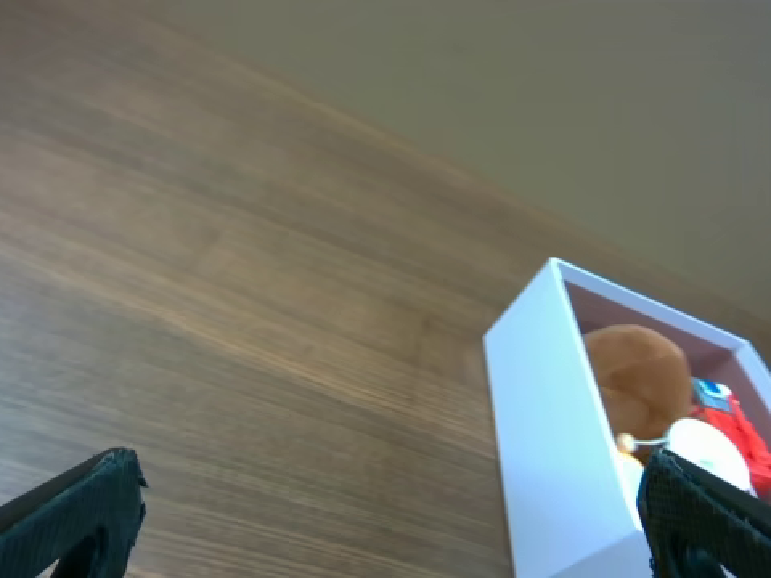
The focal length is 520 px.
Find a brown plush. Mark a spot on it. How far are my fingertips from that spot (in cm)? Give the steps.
Where the fingertips would meet: pixel (387, 475), depth ≈ 9.5 cm
Brown plush: pixel (640, 363), depth ≈ 33.6 cm
Forward = object depth - fingertip depth = 33.6 - 9.5 = 24.1 cm
Right of the fingertips ≈ 16.1 cm
Down from the fingertips ≈ 1.3 cm
Total distance = sqrt(forward^2 + right^2 + down^2) = sqrt(24.1^2 + 16.1^2 + 1.3^2) = 29.0 cm
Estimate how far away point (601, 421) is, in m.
0.26
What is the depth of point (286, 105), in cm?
54.8
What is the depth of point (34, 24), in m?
0.45
